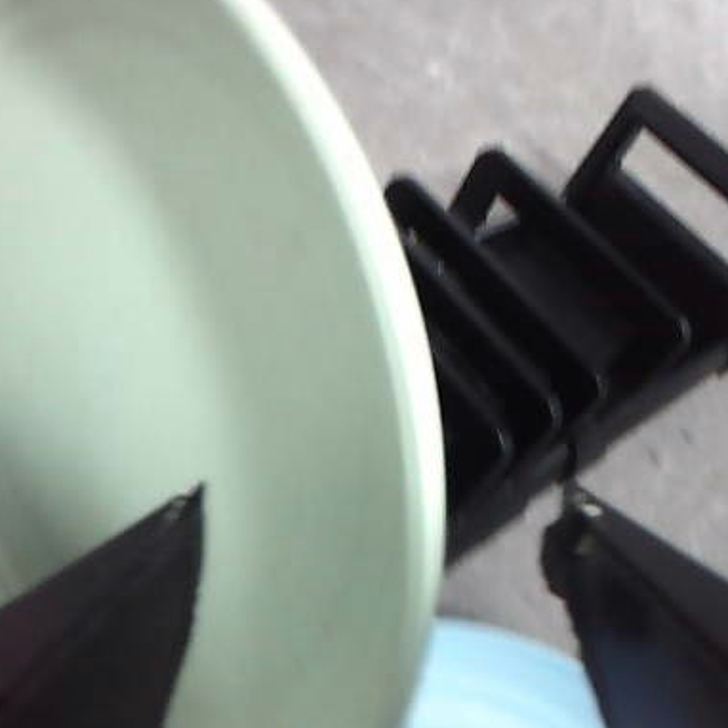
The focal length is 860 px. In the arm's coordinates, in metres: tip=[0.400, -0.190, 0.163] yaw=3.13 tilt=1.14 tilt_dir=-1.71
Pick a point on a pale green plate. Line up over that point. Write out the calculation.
Pale green plate: pixel (103, 281)
Spot straight below the gripper: (381, 513)
Error right in the image ≈ -0.055 m
Error up in the image ≈ 0.067 m
Image right, in the arm's axes = (cos(yaw), sin(yaw)) = (cos(3.13), sin(3.13)) = (-1.000, 0.012)
Image up, in the arm's axes = (-sin(yaw), cos(yaw)) = (-0.012, -1.000)
Move = error right * image right + error up * image up = -0.055 * (-1.000, 0.012) + 0.067 * (-0.012, -1.000) = (0.054, -0.068) m
Target = tip + move = (0.400, -0.190) + (0.054, -0.068) = (0.454, -0.258) m
Distance to move = sqrt(0.054^2 + (-0.068)^2) = 0.087 m
Lined up to begin with (within 0.02 m)? 0.087 >= 0.02, so no
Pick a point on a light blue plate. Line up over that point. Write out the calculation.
Light blue plate: pixel (505, 719)
Spot straight below the gripper: (381, 513)
Error right in the image ≈ 0.081 m
Error up in the image ≈ 0.029 m (as if seen from straight overhead; perspective puts the point's pixel below the landing spot)
Image right, in the arm's axes = (cos(yaw), sin(yaw)) = (cos(3.13), sin(3.13)) = (-1.000, 0.012)
Image up, in the arm's axes = (-sin(yaw), cos(yaw)) = (-0.012, -1.000)
Move = error right * image right + error up * image up = 0.081 * (-1.000, 0.012) + 0.029 * (-0.012, -1.000) = (-0.081, -0.028) m
Target = tip + move = (0.400, -0.190) + (-0.081, -0.028) = (0.319, -0.218) m
Distance to move = sqrt((-0.081)^2 + (-0.028)^2) = 0.086 m
Lined up to begin with (within 0.02 m)? 0.086 >= 0.02, so no
